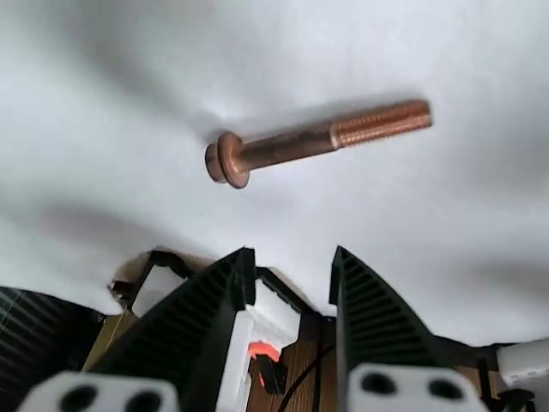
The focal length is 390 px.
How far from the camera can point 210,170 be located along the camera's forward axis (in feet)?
0.474

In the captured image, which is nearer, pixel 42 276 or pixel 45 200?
pixel 45 200

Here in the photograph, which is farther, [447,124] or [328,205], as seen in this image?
[328,205]

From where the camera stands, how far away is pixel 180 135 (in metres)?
0.152

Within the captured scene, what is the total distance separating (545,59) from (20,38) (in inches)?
6.51

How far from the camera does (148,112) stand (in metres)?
0.147

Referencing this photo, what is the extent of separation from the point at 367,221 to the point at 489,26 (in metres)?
0.087

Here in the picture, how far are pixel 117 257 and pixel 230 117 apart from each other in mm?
140

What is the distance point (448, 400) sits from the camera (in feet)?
0.234

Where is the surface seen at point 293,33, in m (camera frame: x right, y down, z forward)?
(0.006, -0.050, 0.114)

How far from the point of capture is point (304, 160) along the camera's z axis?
149 millimetres

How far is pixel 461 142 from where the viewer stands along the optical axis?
5.13 inches

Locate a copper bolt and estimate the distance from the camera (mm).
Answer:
(313, 142), 132 mm

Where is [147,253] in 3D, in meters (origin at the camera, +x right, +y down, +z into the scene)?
(-0.074, 0.028, 0.227)

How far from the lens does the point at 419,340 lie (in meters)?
0.089

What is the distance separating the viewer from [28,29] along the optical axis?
0.428ft

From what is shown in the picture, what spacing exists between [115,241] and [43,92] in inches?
3.86
